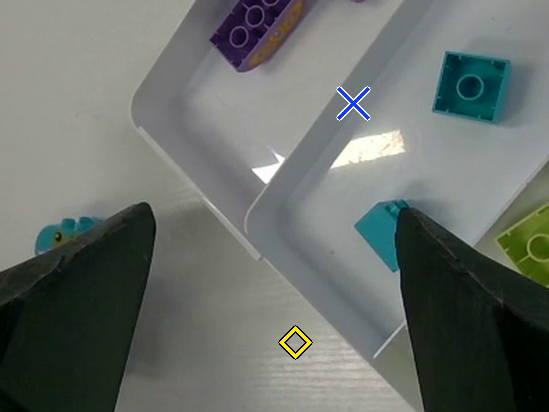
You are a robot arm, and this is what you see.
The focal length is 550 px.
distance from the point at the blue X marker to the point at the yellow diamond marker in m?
About 0.148 m
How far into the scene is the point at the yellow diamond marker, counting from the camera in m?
About 0.339 m
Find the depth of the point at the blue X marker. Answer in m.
About 0.305 m
